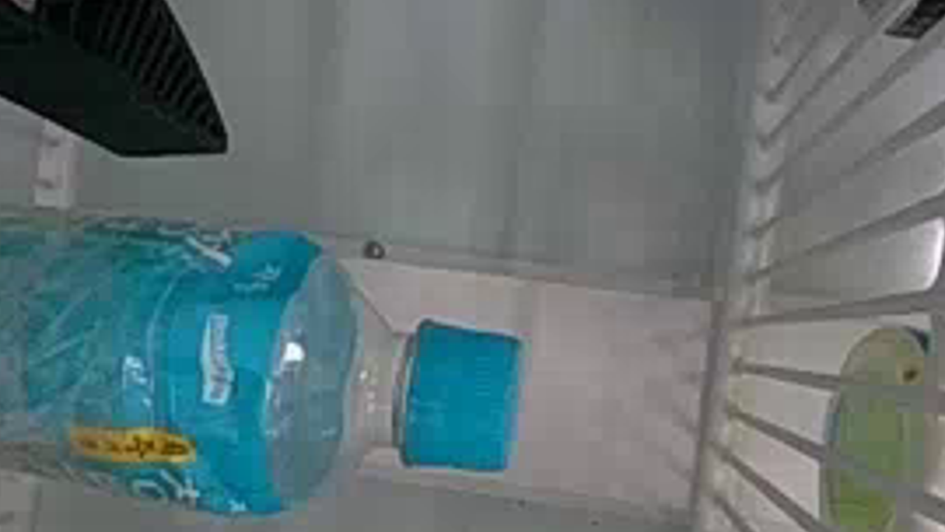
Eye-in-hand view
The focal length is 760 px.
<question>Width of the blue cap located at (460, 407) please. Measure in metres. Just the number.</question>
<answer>0.023</answer>
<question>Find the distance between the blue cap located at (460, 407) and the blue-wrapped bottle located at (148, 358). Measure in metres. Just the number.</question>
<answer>0.060</answer>
